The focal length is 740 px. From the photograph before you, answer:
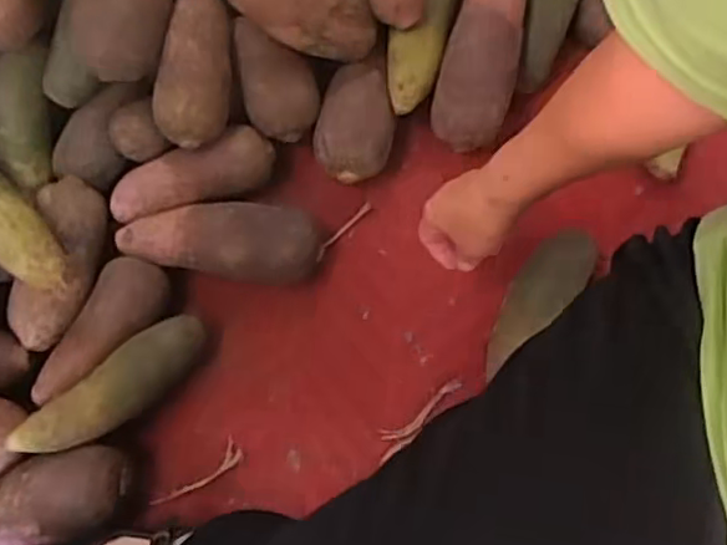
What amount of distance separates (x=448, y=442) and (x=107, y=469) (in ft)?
1.269

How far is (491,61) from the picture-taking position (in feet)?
2.329

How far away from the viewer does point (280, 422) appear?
718 millimetres

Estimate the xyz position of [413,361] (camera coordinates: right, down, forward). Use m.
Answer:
(0.050, 0.089, 0.735)

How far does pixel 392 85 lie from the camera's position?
2.448 ft

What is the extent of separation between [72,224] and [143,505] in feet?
0.893

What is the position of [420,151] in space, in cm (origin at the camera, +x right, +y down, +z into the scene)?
(5.8, -12.4, 76.3)

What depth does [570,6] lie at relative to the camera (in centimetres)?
75.0

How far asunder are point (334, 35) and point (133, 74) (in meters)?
0.193

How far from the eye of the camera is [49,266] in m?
0.653

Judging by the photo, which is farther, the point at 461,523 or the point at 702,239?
the point at 702,239

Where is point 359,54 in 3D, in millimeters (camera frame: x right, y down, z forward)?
(-4, -213, 732)

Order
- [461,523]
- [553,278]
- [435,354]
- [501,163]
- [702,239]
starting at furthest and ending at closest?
1. [435,354]
2. [553,278]
3. [501,163]
4. [702,239]
5. [461,523]

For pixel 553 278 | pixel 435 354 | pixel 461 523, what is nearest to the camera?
pixel 461 523

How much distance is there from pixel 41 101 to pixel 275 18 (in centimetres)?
25.2

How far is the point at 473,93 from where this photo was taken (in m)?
0.722

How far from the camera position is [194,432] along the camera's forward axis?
27.86 inches

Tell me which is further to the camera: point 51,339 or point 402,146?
point 402,146

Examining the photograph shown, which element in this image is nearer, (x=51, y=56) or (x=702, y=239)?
(x=702, y=239)

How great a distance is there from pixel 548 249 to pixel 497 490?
15.04 inches

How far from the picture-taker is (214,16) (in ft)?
2.307

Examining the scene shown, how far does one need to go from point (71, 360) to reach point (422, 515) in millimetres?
466

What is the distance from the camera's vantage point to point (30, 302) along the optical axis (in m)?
0.691
